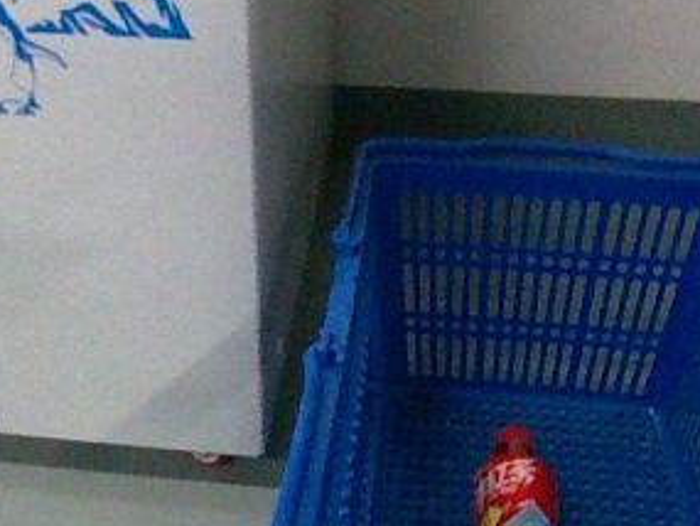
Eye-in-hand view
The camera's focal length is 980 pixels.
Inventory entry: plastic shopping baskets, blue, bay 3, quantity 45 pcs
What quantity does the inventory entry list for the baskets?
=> 45 pcs
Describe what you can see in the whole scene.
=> A blue plastic basket with slotted sides stands on the right, and a red bottle with white lettering is inside it near the bottom of the view. To the left is a large white box-like object with blue markings near its top. Behind them are a dark strip and a plain pale surface.
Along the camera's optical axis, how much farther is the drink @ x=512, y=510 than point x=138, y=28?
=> Roughly 14.5 cm.
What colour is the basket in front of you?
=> The basket is blue.
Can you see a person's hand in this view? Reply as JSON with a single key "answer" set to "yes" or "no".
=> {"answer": "no"}
